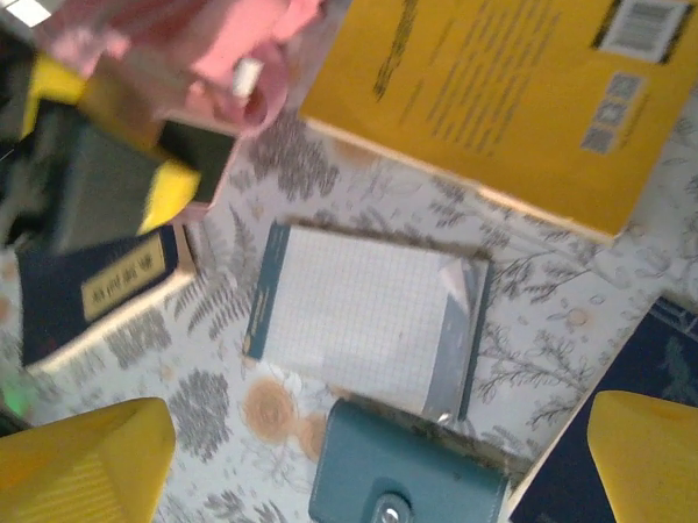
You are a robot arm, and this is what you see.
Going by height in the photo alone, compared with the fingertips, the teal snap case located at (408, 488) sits lower.
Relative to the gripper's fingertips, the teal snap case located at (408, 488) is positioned 17 millimeters to the right, 151 millimeters down and 95 millimeters forward.
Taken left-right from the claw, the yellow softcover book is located 77 millimeters to the right.
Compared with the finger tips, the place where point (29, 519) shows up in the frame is lower.
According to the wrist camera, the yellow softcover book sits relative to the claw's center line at 47 millimeters up.
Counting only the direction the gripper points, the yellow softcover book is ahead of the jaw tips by 198 millimeters.
